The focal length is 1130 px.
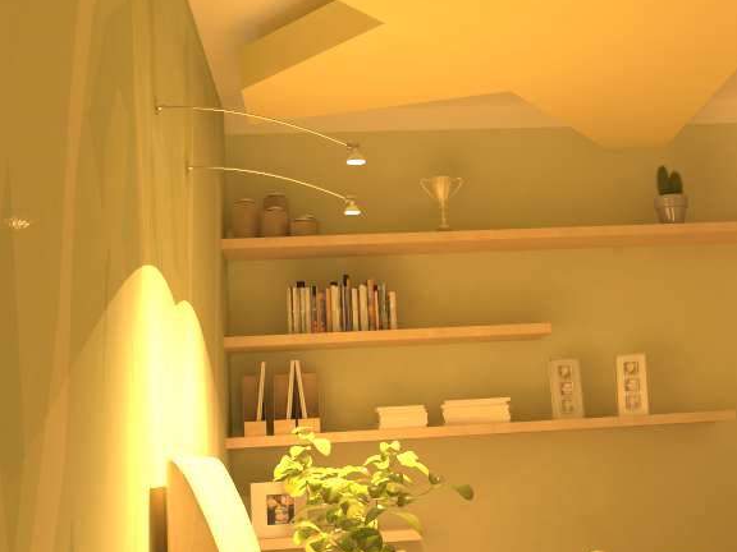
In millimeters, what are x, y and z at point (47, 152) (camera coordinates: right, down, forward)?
(-494, -192, 1813)

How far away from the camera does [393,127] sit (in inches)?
199

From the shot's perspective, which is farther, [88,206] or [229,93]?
[229,93]

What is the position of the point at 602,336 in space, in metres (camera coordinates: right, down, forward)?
(1.03, 0.27, 4.94)

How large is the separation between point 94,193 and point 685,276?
3434 mm

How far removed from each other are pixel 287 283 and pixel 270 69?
1296mm

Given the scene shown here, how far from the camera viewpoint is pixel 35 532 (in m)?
1.65

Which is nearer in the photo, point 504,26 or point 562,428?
point 504,26

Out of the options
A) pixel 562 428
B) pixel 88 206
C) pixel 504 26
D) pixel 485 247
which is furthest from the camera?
pixel 485 247

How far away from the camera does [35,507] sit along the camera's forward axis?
165 centimetres

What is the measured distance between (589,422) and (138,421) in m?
2.49

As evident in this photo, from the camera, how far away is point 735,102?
16.8 ft

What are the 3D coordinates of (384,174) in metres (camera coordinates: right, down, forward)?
(0.07, -0.45, 5.03)

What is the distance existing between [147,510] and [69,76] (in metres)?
1.07

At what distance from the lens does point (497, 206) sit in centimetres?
502

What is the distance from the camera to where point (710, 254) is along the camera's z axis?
5013mm

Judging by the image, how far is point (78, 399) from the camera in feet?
6.42

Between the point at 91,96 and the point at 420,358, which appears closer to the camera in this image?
the point at 91,96

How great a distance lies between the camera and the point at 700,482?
4.85 m

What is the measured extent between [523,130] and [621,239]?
68 cm

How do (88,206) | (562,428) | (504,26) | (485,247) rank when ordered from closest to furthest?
1. (88,206)
2. (504,26)
3. (562,428)
4. (485,247)

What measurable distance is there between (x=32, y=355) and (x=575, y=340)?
3551 millimetres

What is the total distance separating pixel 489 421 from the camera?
462cm
